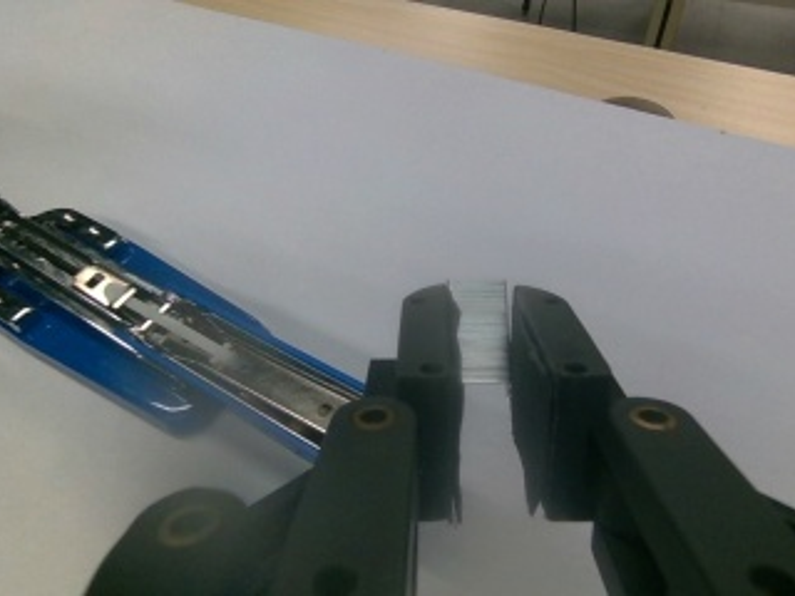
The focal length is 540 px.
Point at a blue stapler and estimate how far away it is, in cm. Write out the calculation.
Location: (75, 291)
Endpoints: (103, 389), (176, 270)
Size in the image = sqrt((176 - 103)^2 + (389 - 270)^2) = 140 px
Physical size ≈ 5.2 cm
Depth = focal length * physical size / size in the image = 540 * 5.2 / 140 = 20.1 cm
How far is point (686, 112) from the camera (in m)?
0.313
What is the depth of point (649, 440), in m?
0.064
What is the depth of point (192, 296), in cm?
20.6
